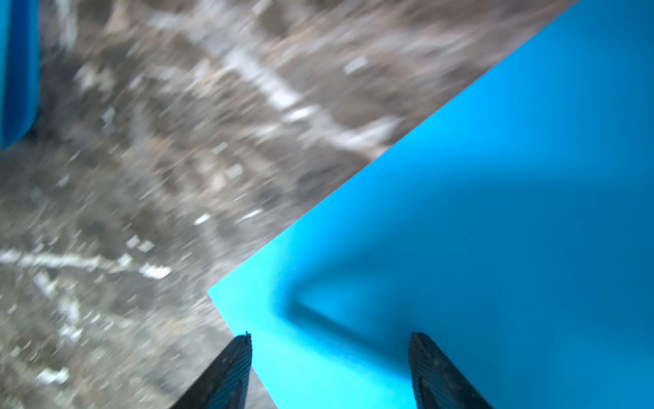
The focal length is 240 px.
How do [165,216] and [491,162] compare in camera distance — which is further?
[165,216]

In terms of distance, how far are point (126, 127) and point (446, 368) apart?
0.569ft

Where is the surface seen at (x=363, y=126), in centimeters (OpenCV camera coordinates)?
(1.4, -2.8, 9.2)

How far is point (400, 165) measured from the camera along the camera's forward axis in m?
0.090

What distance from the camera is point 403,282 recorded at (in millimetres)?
95

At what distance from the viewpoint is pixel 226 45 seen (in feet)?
0.341

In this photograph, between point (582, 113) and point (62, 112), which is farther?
point (62, 112)

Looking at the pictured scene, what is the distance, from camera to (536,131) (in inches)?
3.09

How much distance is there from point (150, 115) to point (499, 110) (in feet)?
0.498

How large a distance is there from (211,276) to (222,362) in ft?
0.168

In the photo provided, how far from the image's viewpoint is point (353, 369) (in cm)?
10.4

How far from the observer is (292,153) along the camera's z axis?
0.331ft

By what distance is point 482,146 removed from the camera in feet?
0.272

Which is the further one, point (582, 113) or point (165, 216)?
point (165, 216)

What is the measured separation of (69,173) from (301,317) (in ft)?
0.518

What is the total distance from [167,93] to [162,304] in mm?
104

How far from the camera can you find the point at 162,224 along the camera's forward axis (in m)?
0.123

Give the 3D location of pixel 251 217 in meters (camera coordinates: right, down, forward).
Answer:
(-0.035, 0.006, 0.109)

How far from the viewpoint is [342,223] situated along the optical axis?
9.8 cm

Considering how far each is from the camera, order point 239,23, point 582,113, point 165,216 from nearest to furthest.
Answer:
point 582,113 < point 239,23 < point 165,216

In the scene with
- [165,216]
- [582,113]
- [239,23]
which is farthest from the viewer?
[165,216]

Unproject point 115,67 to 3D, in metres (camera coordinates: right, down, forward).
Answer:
(-0.108, -0.065, 0.121)

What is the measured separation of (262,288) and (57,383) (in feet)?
0.618
